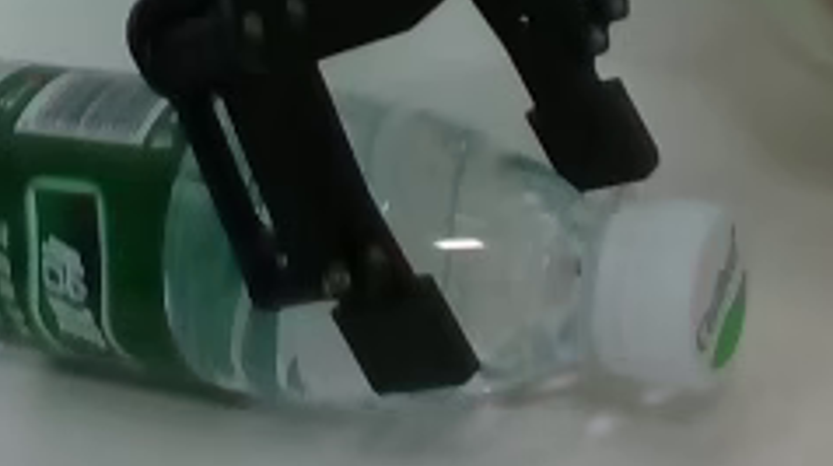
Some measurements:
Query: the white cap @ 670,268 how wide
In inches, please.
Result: About 1.0 in across.
